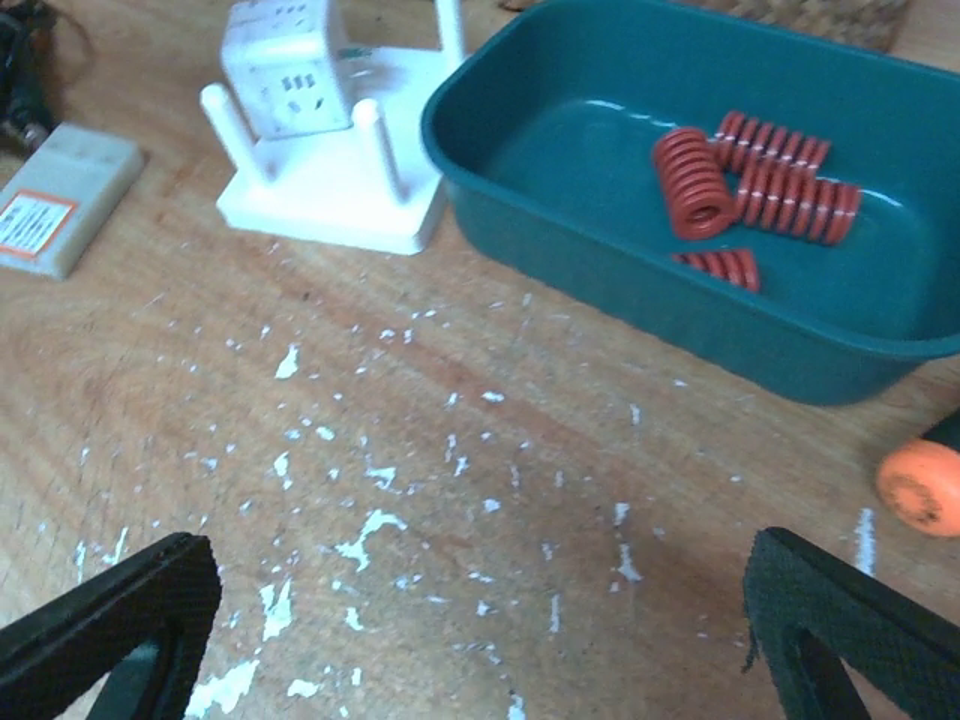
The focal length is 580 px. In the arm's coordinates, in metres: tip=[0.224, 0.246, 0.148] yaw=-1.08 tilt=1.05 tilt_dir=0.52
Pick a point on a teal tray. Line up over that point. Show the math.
Teal tray: at (545, 126)
Going straight down, the gripper lands at: (506, 654)
Gap right in the image ≈ 0.031 m
Gap up in the image ≈ 0.279 m
Image right, in the arm's axes = (cos(yaw), sin(yaw)) = (cos(-1.08), sin(-1.08)) = (0.471, -0.882)
Image up, in the arm's axes = (-sin(yaw), cos(yaw)) = (0.882, 0.471)
Move = gap right × image right + gap up × image up = 0.031 × (0.471, -0.882) + 0.279 × (0.882, 0.471) = (0.261, 0.104) m
New position = tip + move = (0.224, 0.246) + (0.261, 0.104) = (0.485, 0.350) m
Length of the move = √(0.261² + 0.104²) = 0.281 m
Lined up before moving (within 0.02 m)? 0.281 ≥ 0.02, so no
